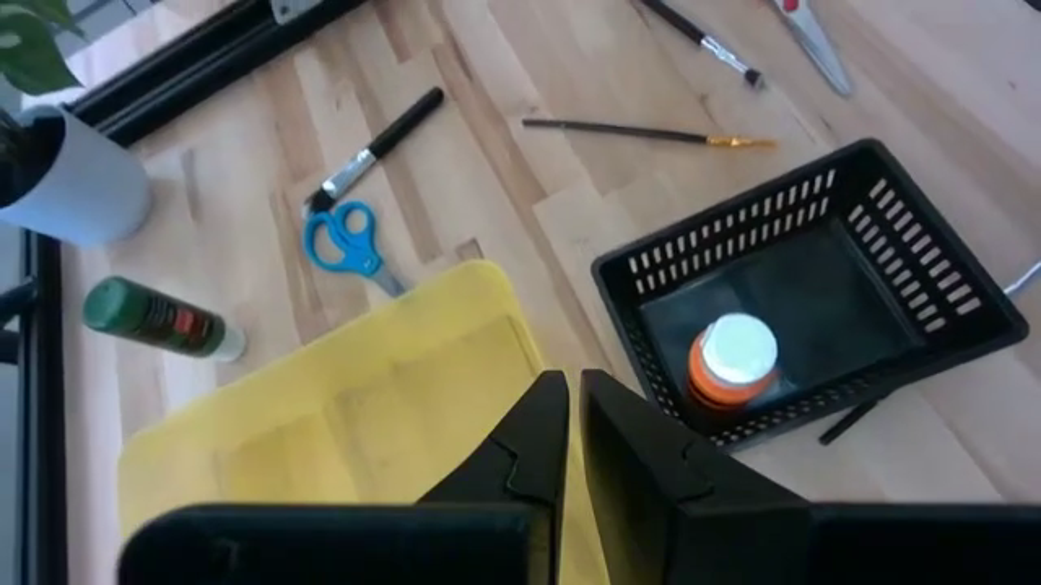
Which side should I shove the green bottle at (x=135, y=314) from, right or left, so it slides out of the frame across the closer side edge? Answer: right
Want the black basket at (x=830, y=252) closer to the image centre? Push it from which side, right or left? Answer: right
